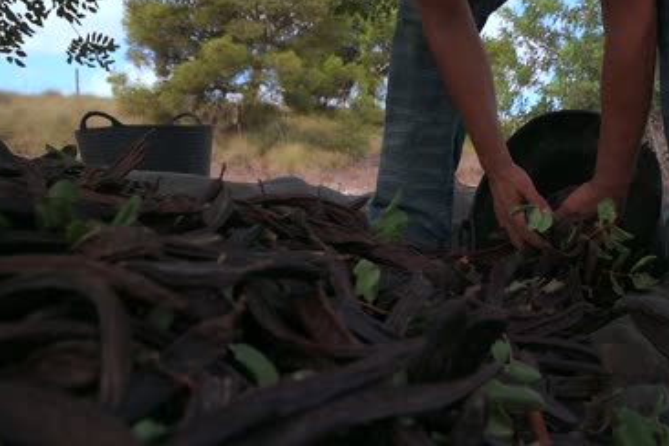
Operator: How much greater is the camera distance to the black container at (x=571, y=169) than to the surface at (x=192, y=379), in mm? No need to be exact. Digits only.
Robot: 1422
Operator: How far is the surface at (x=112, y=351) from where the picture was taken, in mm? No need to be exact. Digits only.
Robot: 991
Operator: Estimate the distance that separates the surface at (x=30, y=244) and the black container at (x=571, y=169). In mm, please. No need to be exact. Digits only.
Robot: 1479
